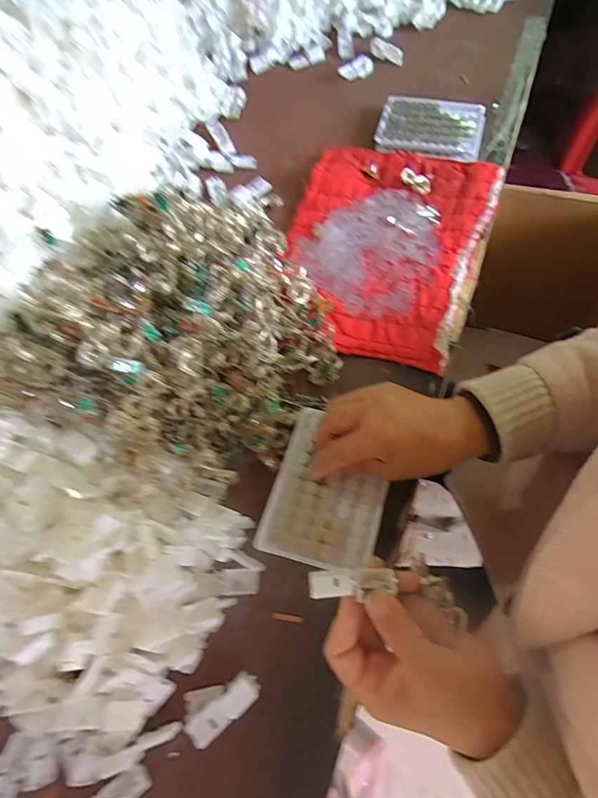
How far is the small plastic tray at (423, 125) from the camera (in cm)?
56.2
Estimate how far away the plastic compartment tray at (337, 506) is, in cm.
36.8
